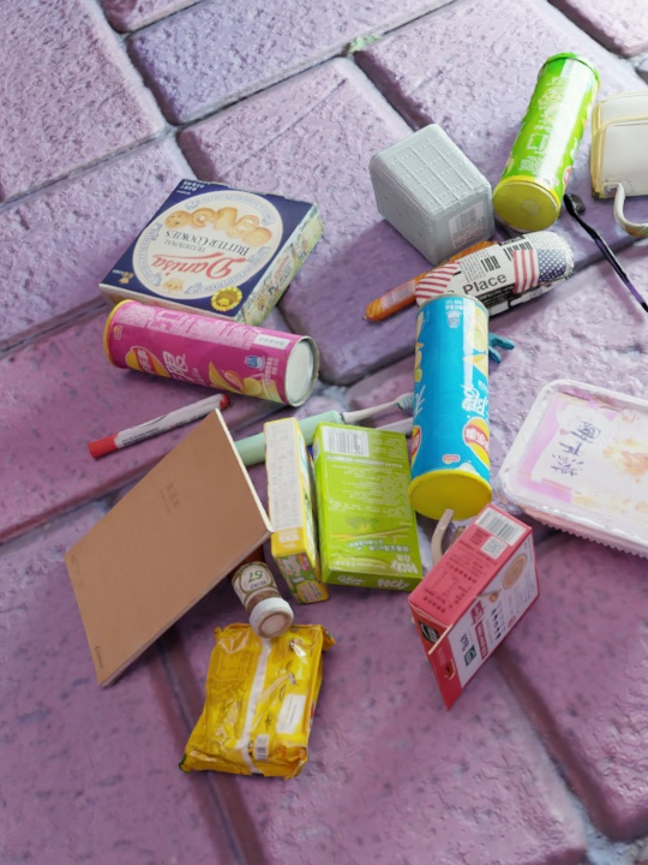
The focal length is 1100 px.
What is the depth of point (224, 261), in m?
1.18
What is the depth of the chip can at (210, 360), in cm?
109.8
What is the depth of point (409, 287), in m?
1.12
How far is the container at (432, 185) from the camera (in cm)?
115.4
